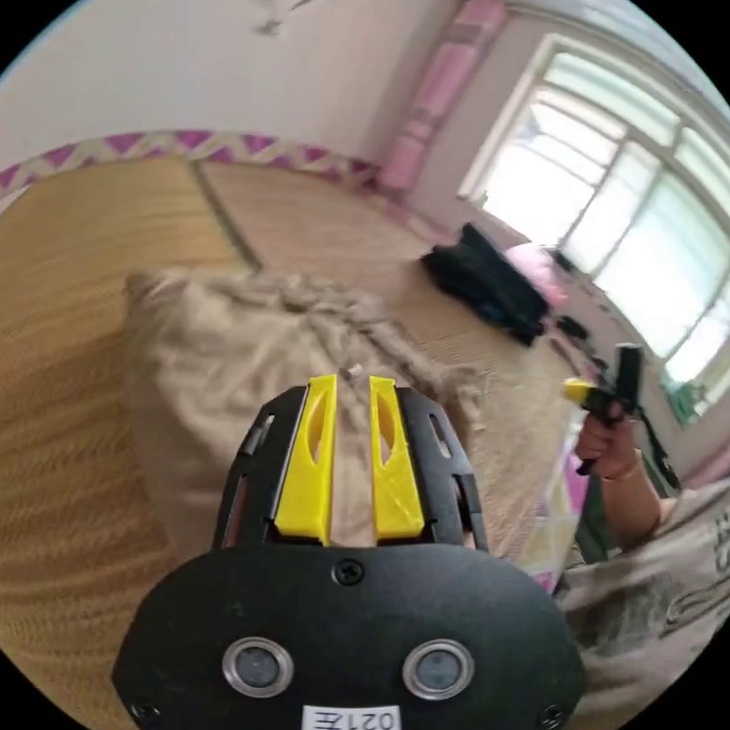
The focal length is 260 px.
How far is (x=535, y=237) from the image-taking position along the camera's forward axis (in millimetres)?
2057

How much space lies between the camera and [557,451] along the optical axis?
0.63 metres

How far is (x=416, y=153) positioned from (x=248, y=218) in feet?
8.18

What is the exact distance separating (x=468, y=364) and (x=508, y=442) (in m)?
0.23

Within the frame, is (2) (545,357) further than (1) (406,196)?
No

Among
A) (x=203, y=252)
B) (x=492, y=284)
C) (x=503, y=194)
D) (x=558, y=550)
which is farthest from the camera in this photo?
(x=503, y=194)

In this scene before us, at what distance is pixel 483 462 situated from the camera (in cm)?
47.8

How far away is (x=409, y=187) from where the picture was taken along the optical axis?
2577 mm

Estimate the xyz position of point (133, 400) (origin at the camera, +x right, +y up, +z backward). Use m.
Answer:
(-0.311, -0.044, -0.256)

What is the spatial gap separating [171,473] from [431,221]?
3054mm

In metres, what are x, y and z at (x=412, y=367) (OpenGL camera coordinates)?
(0.104, -0.004, -0.550)

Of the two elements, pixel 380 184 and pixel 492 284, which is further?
pixel 380 184

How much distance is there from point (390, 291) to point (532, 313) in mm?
619

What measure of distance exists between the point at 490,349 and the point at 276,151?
2.60 m

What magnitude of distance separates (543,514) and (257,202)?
153.7 cm

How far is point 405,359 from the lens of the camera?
0.56 metres

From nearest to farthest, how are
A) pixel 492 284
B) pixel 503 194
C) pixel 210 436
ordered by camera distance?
pixel 210 436, pixel 492 284, pixel 503 194

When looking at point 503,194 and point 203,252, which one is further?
point 503,194

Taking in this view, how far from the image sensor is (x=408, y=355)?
0.57 metres

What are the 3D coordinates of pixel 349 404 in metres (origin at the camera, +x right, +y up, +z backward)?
(-0.025, -0.062, -0.404)

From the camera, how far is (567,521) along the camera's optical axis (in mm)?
464

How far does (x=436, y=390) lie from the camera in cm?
52.8

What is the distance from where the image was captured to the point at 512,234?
6.728 feet
